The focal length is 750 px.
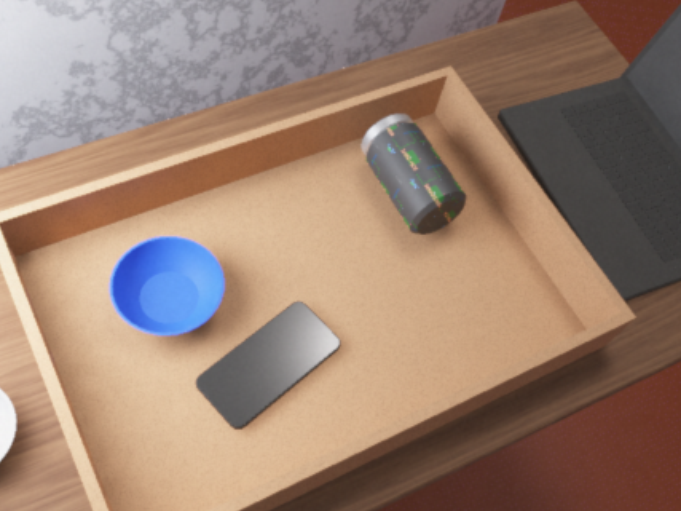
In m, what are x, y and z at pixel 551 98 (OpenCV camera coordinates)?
(0.297, -0.220, 1.081)

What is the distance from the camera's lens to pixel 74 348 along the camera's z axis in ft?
2.652

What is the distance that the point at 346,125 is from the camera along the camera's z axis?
97.0 centimetres

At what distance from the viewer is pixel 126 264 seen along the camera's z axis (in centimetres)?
84.0

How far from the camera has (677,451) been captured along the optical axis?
70.65 inches

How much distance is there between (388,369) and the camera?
0.844 metres

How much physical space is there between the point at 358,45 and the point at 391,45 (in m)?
0.074

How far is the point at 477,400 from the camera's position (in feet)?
2.596

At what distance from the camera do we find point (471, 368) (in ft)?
2.815

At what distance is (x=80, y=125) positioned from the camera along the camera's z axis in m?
1.138

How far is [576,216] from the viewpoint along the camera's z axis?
3.212ft

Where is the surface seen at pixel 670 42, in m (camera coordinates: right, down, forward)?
(0.446, -0.286, 1.043)

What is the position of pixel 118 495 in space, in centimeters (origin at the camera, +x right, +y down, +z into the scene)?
(-22.4, 24.2, 73.4)
